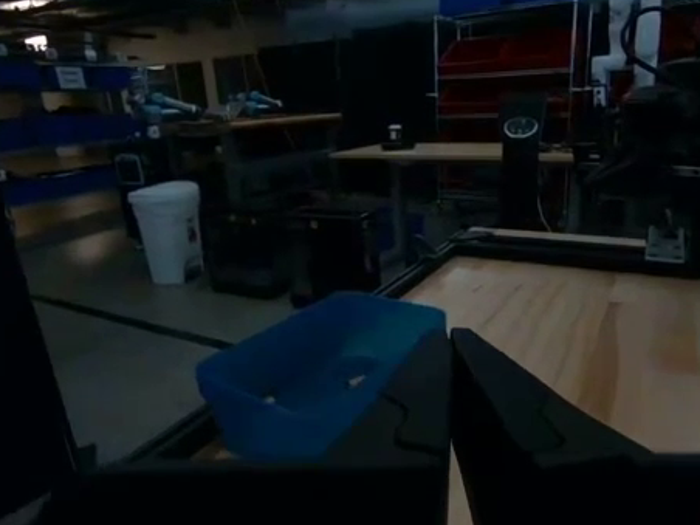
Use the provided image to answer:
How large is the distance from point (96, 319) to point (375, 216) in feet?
5.411

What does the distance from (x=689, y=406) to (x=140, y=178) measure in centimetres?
393.4

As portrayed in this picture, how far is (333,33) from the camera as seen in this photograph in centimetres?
449.2

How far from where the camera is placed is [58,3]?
14.465ft

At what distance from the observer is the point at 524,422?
6.2 centimetres

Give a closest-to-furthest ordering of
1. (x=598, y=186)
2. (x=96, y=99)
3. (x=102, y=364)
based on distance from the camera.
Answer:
(x=598, y=186), (x=102, y=364), (x=96, y=99)

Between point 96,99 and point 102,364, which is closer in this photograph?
point 102,364

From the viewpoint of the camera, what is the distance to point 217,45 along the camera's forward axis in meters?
4.870

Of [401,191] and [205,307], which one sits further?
[401,191]

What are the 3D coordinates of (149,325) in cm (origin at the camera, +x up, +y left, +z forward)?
(-33.7, 105.2, 278.1)

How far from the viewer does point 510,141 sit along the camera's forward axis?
1.713 meters

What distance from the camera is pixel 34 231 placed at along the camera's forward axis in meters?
4.263

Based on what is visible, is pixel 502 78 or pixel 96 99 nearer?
pixel 502 78

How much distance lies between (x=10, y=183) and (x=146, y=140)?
3.487 ft

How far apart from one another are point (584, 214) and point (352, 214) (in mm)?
1530

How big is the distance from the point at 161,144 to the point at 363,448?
13.268 ft

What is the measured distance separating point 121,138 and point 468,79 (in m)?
2.772

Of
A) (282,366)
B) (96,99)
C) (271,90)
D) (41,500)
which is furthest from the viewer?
(271,90)

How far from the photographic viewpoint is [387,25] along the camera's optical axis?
4198 mm

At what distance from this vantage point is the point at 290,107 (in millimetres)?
4683

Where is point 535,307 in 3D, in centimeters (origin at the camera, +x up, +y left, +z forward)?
(-5.3, -22.0, 57.4)

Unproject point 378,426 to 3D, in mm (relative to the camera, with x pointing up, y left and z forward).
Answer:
(-21, -4, 64)

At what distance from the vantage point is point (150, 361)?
2.394m
